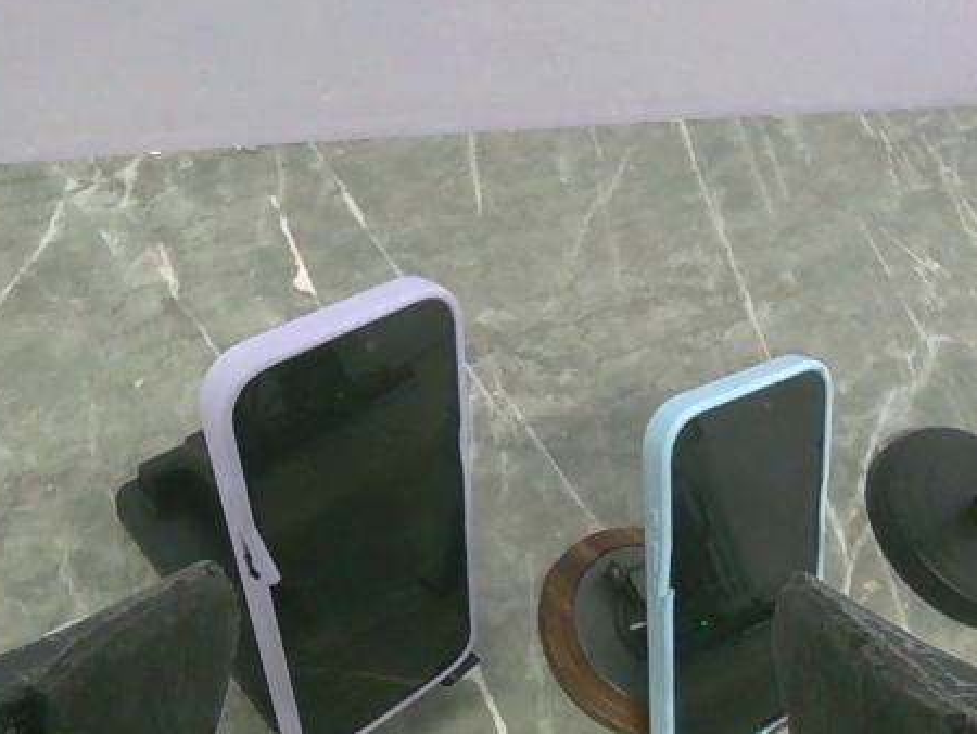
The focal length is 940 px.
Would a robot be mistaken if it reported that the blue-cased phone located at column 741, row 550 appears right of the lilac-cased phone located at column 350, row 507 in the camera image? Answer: No.
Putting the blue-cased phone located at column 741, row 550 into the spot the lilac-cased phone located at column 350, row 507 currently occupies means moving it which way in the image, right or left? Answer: Left.
